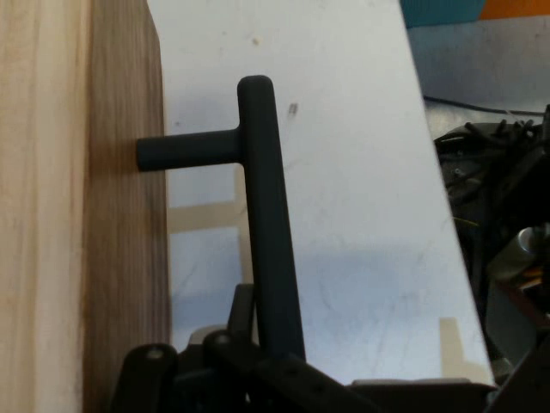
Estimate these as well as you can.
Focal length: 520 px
[request] What's the as-the-crow-flies distance from the black handle bar @ x=268, y=224 to point x=409, y=91? I need it in inches. Digits only.
[reply] 6.2
[request] Point x=409, y=91 vs the black handle bar @ x=268, y=224, which is nearer the lens?
[reply] black handle bar @ x=268, y=224
[request] For this image, is the camera closer to point x=198, y=195 or not, when compared with point x=56, y=95?
[reply] no
[request] point x=493, y=264 further from lens than point x=176, y=89
[reply] yes
